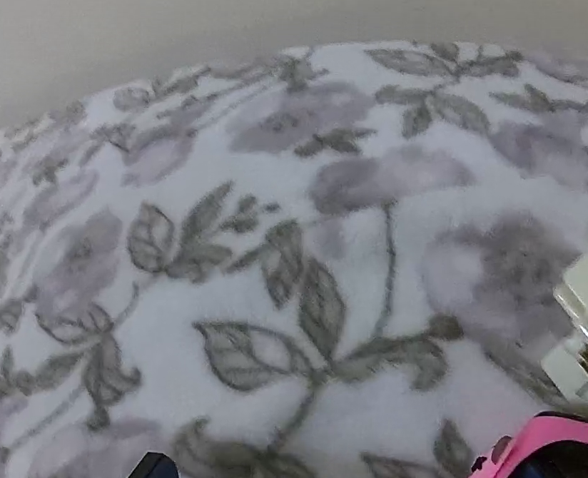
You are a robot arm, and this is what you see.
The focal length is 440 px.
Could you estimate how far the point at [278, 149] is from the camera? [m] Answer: 0.216 m
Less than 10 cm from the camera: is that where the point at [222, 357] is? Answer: nope
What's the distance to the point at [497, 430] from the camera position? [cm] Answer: 10.4 cm
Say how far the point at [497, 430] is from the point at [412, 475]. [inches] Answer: 1.1 in
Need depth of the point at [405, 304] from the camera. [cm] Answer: 13.9 cm
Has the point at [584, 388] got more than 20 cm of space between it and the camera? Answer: nope
